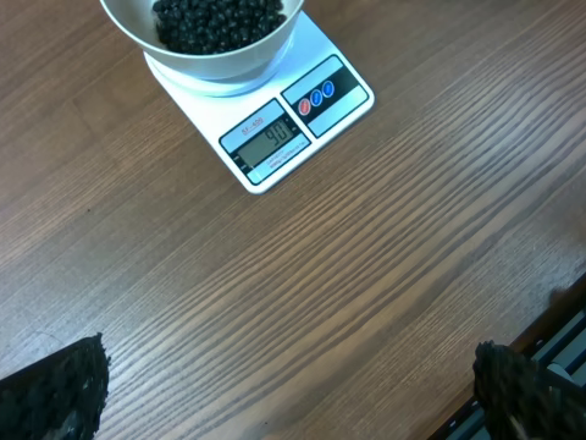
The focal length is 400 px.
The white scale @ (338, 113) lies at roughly 37.1cm from the camera.
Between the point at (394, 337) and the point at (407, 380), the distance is 3.8cm.
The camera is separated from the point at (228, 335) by 35.3cm.
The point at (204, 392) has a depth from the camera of 34.4cm.
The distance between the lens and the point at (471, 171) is 38.2cm.
